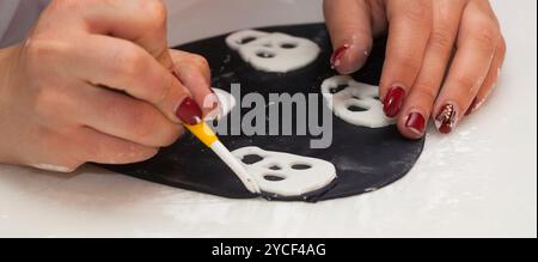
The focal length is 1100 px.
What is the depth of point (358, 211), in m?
0.578
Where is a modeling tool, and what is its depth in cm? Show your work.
Location: (222, 153)
Edges: (195, 125), (260, 192)
Apparent size = √((260 − 195)² + (192 − 125)²) = 93 px
True size ≈ 4.9 cm
Depth = focal length × true size ÷ apparent size = 1100 × 4.9 ÷ 93 = 58.0 cm
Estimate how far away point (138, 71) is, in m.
0.543
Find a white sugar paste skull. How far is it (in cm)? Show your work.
Location: (286, 171)
Edges: (233, 154), (331, 181)
Apparent size = √((331 − 233)² + (181 − 154)²) = 102 px
True size ≈ 5.5 cm
Depth = focal length × true size ÷ apparent size = 1100 × 5.5 ÷ 102 = 59.3 cm
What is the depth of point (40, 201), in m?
0.597
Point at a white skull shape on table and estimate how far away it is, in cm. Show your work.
Location: (355, 102)
Edges: (323, 83), (393, 123)
Apparent size = √((393 − 323)² + (123 − 83)²) = 81 px
True size ≈ 4.9 cm
Depth = focal length × true size ÷ apparent size = 1100 × 4.9 ÷ 81 = 66.5 cm
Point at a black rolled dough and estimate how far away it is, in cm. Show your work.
Location: (346, 151)
Edges: (104, 165), (422, 139)
Apparent size = √((422 − 104)² + (165 − 139)²) = 319 px
True size ≈ 17.9 cm
Depth = focal length × true size ÷ apparent size = 1100 × 17.9 ÷ 319 = 61.7 cm
